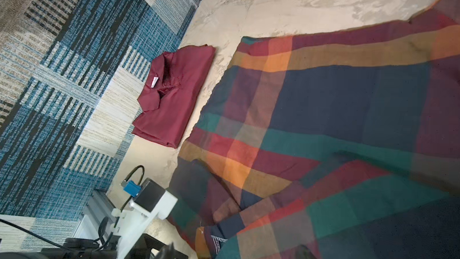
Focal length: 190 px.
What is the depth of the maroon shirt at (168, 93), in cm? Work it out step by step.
Actual size ≈ 25.3 cm
Edges: (150, 140), (188, 45)
Size in pixels = √((188 − 150)² + (140 − 45)²) = 102 px
Distance = focal length × actual size / size in pixels = 190 × 25.3 / 102 = 47.1 cm
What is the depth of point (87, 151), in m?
0.59
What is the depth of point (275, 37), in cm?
38.1
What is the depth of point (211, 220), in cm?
32.1
